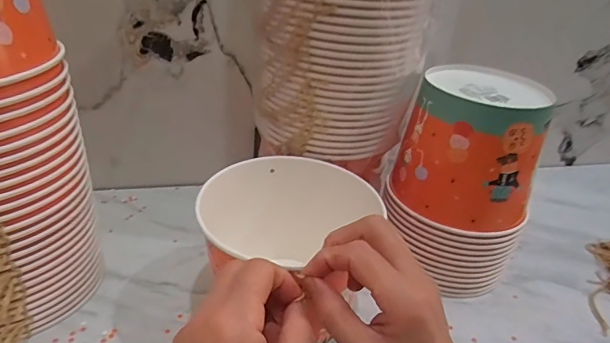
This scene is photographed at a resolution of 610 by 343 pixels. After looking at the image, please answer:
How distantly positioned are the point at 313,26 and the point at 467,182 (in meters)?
0.213

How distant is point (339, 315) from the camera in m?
0.277

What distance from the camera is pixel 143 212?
1.861 feet

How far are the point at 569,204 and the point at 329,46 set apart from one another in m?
0.496

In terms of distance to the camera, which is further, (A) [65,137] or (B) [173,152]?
(B) [173,152]

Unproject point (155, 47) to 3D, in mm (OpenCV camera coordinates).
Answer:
(-180, -150, 530)

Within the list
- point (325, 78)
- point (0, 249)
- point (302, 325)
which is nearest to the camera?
point (302, 325)

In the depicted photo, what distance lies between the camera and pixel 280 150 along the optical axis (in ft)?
1.565

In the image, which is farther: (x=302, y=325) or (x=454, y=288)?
(x=454, y=288)

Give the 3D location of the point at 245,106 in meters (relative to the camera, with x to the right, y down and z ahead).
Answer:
(-0.080, -0.087, 0.592)

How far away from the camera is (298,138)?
46.3 centimetres

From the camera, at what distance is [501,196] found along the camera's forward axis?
0.440m

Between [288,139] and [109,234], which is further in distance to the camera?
[109,234]

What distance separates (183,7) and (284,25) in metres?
0.164

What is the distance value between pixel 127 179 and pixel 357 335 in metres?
0.443

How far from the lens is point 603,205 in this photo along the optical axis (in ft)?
2.244

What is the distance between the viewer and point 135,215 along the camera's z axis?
1.846 ft

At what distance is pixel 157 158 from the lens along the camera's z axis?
23.75 inches

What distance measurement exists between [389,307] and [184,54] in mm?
413

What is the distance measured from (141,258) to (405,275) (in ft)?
1.101

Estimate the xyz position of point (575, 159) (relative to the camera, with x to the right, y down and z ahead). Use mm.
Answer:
(492, -22, 797)

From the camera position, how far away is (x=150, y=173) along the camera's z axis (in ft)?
2.005

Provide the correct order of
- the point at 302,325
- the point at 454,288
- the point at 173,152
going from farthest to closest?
the point at 173,152
the point at 454,288
the point at 302,325
